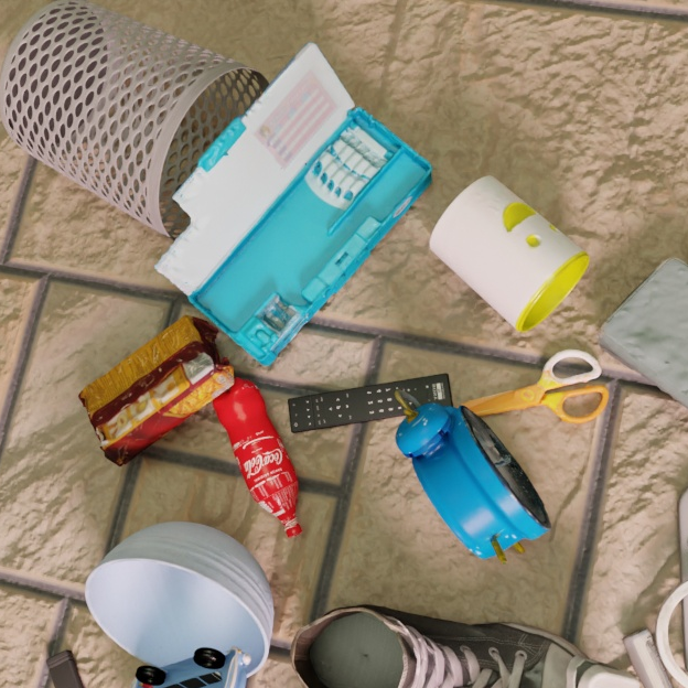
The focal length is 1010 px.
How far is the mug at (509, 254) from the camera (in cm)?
83.0
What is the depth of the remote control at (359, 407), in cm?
86.1
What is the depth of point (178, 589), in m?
0.766
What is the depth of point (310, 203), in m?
0.825
